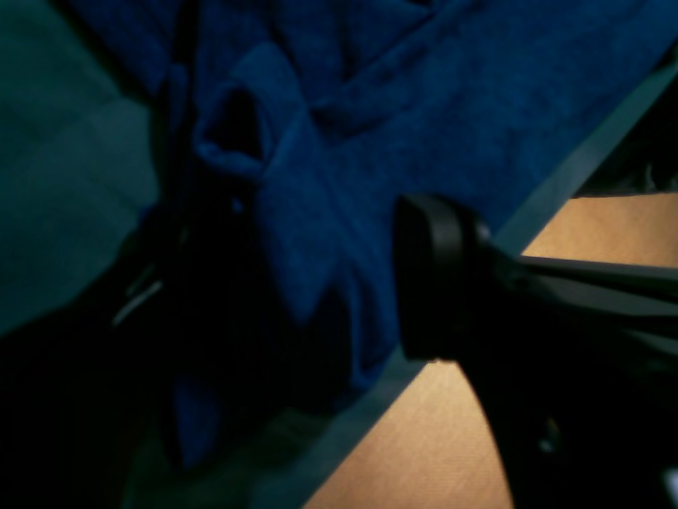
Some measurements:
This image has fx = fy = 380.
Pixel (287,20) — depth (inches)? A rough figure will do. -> 6 inches.
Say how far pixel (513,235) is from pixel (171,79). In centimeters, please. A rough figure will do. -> 16 centimeters.
